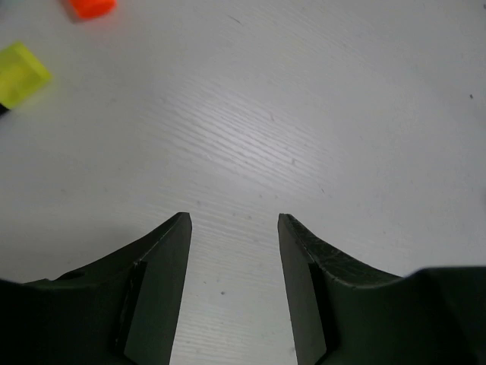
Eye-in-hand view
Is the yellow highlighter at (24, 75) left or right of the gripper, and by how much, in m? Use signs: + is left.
+0.121

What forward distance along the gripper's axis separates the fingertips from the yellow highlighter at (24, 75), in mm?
75

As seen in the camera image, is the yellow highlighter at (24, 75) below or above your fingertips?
above

